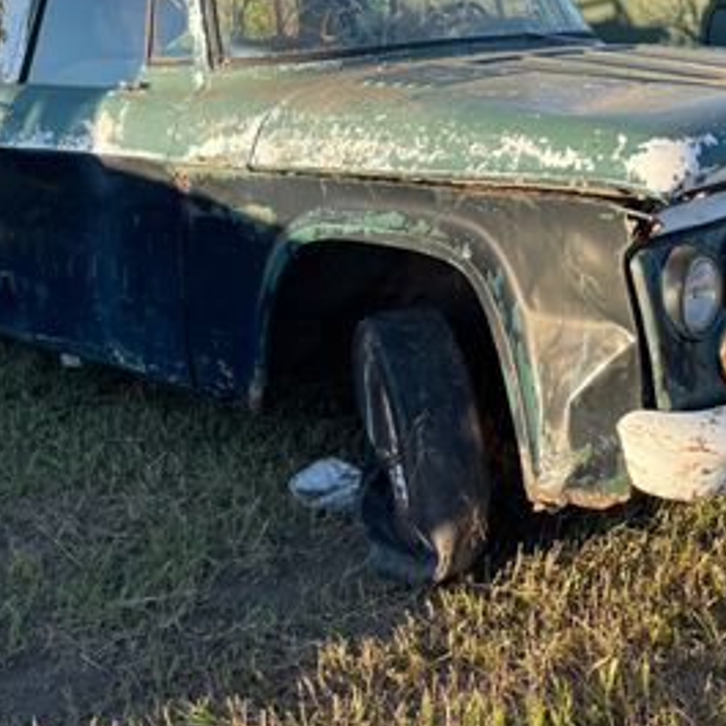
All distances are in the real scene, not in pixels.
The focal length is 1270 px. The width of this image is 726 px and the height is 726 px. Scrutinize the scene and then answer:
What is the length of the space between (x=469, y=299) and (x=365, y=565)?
73 centimetres

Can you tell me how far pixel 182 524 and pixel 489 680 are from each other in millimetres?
1084

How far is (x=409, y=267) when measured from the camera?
3324 mm

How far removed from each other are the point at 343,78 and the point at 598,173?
104 centimetres

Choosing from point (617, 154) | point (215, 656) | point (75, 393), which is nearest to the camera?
point (617, 154)

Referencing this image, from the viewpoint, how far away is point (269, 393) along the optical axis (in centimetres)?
339

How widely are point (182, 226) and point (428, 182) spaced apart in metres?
0.90

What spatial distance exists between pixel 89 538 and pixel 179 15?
149cm

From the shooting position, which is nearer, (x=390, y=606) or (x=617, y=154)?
(x=617, y=154)

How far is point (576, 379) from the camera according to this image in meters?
2.63

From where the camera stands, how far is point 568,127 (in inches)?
104

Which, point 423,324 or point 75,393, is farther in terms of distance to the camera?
point 75,393

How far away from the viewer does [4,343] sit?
5.07m

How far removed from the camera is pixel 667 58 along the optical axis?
11.6ft

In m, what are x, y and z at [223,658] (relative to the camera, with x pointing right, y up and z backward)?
(-0.31, -0.66, -2.97)

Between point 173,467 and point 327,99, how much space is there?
130 centimetres

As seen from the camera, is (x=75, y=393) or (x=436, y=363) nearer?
(x=436, y=363)

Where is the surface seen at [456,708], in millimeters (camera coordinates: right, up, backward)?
(191, -697, -2679)

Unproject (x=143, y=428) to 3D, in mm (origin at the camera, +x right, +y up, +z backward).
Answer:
(-707, -208, -4183)

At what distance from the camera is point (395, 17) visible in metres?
3.68

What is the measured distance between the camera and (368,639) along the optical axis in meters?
2.98

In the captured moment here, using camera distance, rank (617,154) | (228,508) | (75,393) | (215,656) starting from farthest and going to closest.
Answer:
(75,393)
(228,508)
(215,656)
(617,154)

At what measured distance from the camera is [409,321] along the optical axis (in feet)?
10.1
